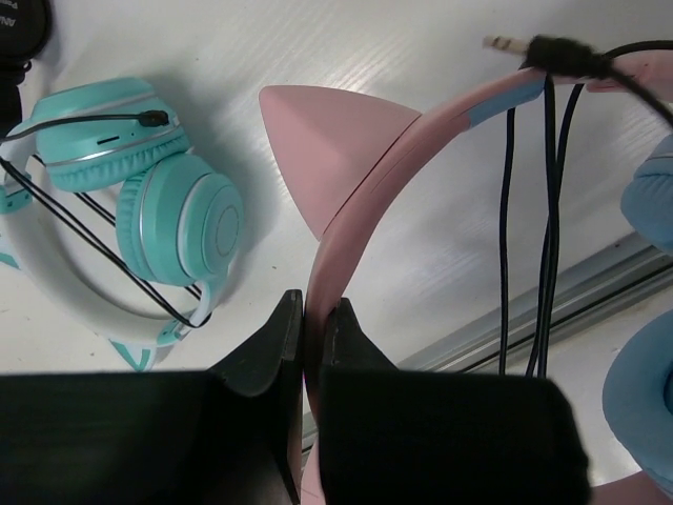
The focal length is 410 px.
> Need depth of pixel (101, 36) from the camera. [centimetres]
27.0 cm
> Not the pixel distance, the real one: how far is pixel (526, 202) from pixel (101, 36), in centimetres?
29.7 cm
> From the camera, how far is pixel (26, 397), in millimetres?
33 mm
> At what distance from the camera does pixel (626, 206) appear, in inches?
5.9 in
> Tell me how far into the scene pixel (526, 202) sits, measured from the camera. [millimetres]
260 mm
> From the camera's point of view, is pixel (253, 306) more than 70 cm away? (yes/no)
No
